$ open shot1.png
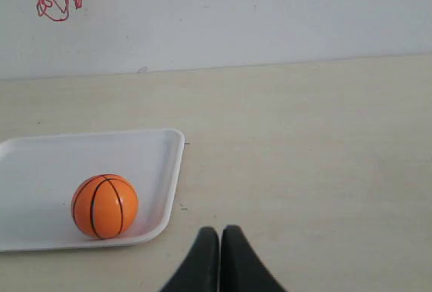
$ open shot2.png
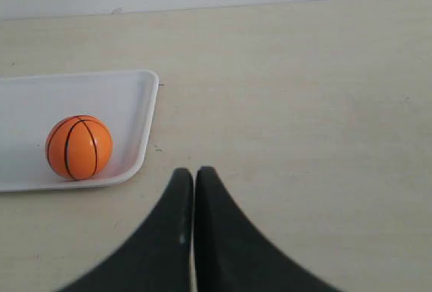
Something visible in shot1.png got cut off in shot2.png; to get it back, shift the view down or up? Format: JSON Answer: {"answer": "up"}
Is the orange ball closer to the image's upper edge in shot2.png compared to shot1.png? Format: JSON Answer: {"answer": "yes"}
